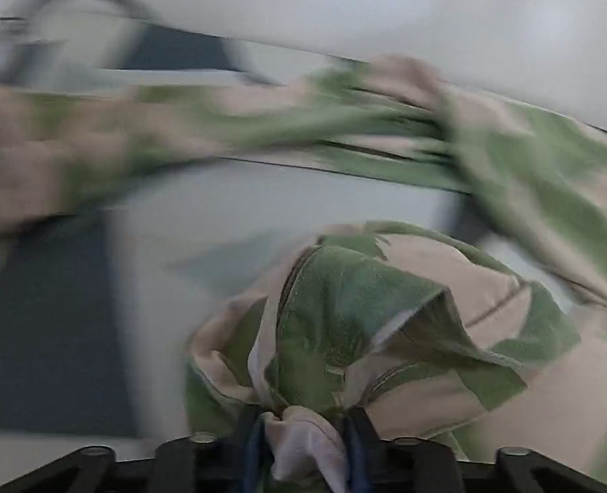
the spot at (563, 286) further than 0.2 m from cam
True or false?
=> true
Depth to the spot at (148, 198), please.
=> Maybe 26.2 cm.
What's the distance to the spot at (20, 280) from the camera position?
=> Roughly 21.4 cm.
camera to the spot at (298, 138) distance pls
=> That's 32.1 cm.
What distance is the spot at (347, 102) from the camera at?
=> 36.0 cm, roughly.
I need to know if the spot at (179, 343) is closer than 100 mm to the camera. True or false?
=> false
